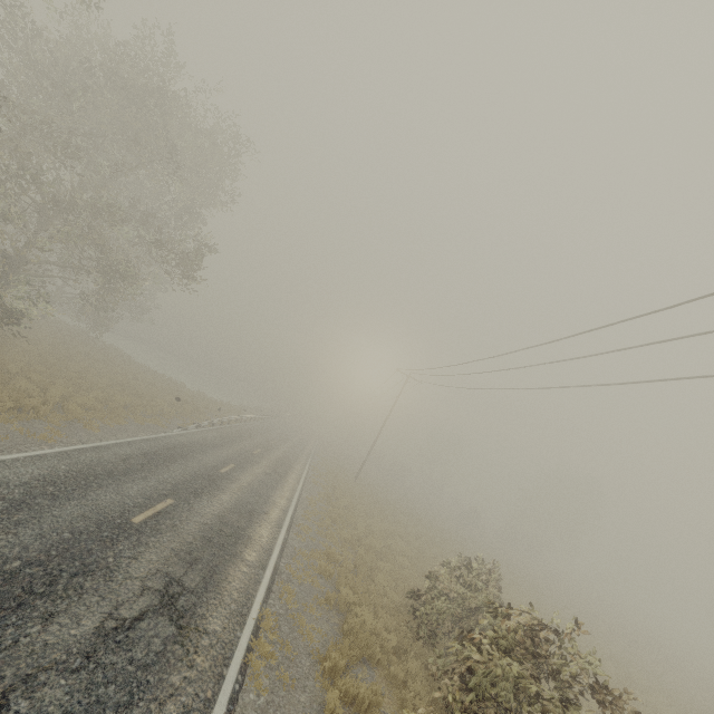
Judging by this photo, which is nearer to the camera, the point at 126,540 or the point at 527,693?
the point at 527,693

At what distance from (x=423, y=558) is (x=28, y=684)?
1841 cm

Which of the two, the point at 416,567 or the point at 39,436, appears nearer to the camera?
the point at 39,436

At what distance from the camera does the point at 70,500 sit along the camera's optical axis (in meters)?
8.42

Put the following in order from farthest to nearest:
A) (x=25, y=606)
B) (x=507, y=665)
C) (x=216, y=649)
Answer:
(x=507, y=665) → (x=216, y=649) → (x=25, y=606)

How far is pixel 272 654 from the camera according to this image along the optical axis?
286 inches

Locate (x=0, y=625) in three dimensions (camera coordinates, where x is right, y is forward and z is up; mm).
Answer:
(-4875, 4883, -3670)

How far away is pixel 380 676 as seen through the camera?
856 centimetres

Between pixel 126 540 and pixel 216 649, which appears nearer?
pixel 216 649

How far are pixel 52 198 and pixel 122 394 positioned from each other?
34.2 feet

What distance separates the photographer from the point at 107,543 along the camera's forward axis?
299 inches

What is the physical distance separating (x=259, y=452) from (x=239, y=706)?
19275 millimetres

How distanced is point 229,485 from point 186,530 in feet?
17.2

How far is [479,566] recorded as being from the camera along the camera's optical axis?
13.5 m

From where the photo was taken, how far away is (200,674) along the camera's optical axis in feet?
19.2

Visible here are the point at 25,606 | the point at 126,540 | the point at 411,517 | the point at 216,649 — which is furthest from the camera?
the point at 411,517

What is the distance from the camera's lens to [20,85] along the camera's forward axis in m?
15.5

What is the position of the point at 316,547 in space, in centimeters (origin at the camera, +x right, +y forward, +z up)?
(-162, 1421, -757)
